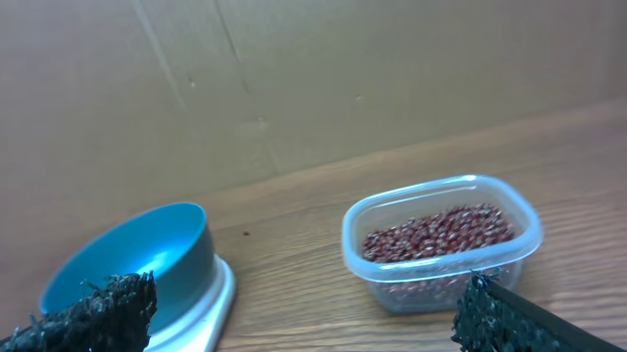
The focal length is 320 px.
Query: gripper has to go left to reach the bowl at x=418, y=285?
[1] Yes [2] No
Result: [2]
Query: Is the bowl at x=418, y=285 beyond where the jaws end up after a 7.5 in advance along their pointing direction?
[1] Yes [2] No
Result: [2]
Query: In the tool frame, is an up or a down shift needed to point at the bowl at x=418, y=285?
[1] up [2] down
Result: [2]
